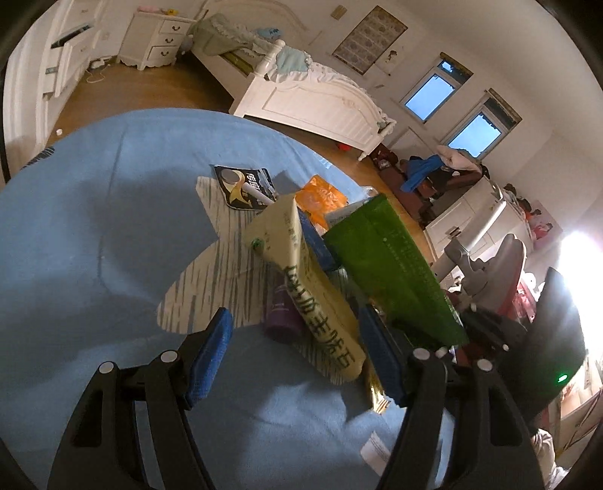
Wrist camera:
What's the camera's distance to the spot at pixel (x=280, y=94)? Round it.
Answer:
50 inches
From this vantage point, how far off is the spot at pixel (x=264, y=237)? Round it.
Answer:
6 inches
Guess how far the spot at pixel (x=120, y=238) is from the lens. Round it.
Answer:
5 inches
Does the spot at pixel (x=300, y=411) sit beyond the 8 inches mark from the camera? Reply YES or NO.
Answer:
NO
